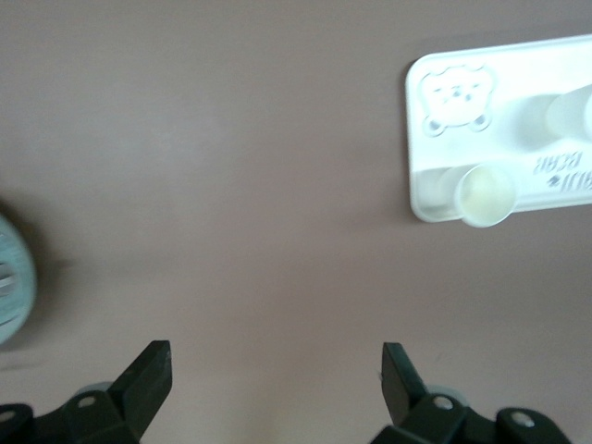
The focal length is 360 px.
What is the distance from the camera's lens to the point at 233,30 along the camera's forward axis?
1.498ft

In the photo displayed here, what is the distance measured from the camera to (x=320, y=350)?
1.849 feet

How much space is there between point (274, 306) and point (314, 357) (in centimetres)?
10.7

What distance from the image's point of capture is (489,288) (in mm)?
545

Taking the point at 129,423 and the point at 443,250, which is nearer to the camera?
the point at 129,423

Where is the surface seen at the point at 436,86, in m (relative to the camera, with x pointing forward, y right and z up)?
(0.474, 0.182, 0.186)

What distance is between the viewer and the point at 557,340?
0.57 meters

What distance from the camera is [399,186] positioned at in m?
0.51

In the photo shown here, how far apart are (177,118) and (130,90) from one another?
0.07 metres

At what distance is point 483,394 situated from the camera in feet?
1.93

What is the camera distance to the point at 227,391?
578 millimetres

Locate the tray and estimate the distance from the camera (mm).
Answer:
(518, 56), 467 mm

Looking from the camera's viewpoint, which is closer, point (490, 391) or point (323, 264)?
point (323, 264)

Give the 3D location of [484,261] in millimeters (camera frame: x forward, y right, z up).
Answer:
(535, 278, -53)

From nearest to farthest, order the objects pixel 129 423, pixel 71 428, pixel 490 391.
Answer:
pixel 71 428 < pixel 129 423 < pixel 490 391

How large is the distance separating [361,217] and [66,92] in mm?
433

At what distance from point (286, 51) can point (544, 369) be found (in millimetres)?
631

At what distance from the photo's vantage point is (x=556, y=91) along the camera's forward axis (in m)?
0.48
